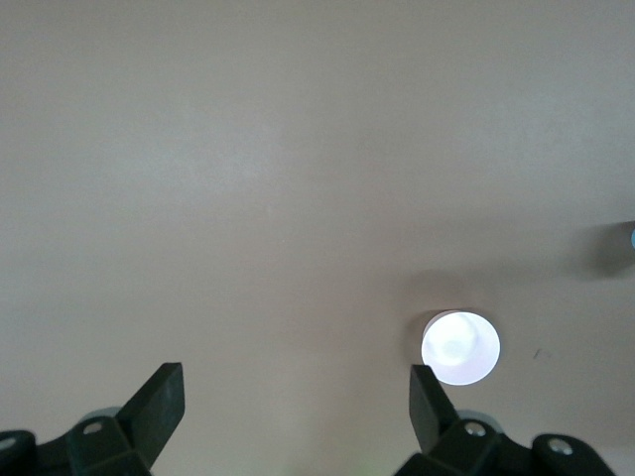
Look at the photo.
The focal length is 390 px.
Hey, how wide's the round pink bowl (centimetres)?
Approx. 12.3 cm.
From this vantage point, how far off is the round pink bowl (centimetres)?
Approx. 62.2 cm.
